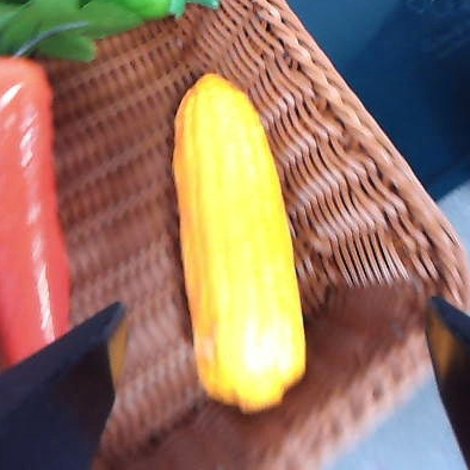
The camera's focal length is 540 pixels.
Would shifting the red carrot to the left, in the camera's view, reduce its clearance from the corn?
no
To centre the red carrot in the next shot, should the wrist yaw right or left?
left
